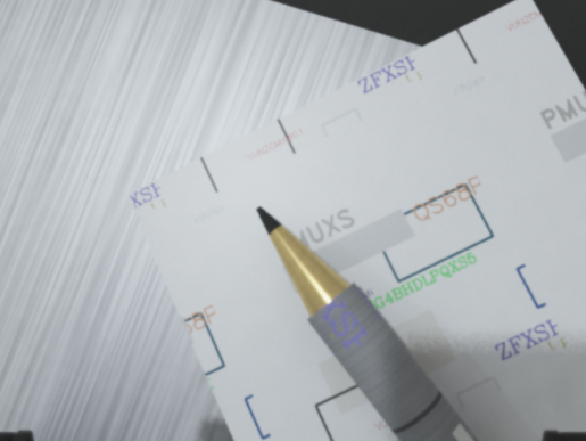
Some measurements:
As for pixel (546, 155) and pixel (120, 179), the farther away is pixel (120, 179).
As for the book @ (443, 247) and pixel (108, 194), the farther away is pixel (108, 194).
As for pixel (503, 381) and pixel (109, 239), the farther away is pixel (109, 239).
